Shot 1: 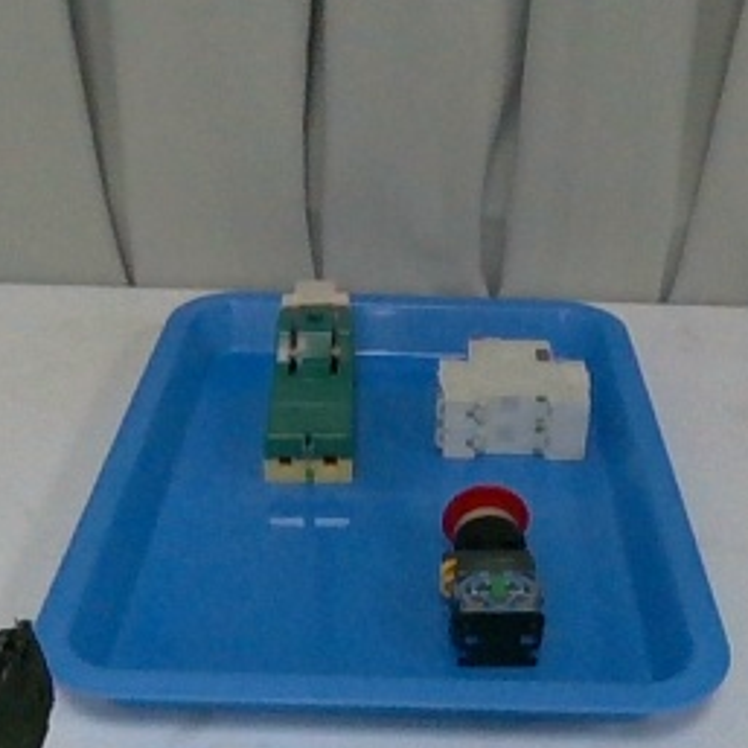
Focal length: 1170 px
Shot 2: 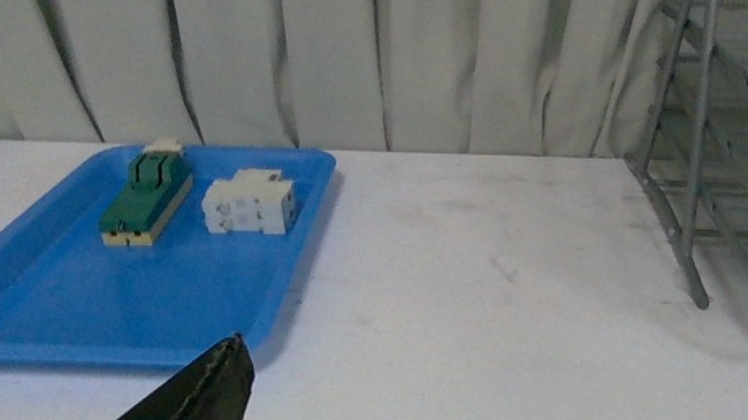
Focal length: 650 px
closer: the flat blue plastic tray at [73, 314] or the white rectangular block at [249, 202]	flat blue plastic tray
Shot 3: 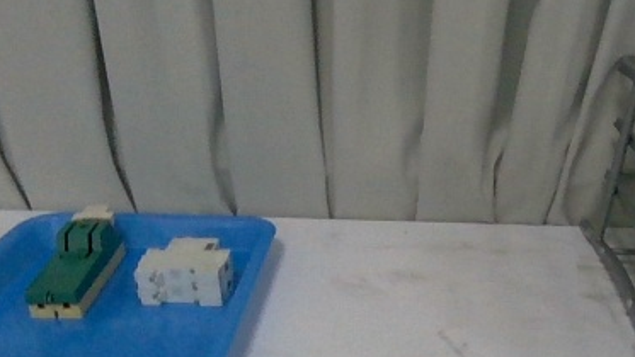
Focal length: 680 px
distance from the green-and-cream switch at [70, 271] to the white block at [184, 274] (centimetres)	10.4
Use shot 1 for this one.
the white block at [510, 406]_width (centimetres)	7.5
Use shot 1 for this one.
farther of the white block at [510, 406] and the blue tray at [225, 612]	white block
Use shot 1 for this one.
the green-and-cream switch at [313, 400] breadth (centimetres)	4.1
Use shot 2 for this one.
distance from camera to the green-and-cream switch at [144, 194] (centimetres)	61.2
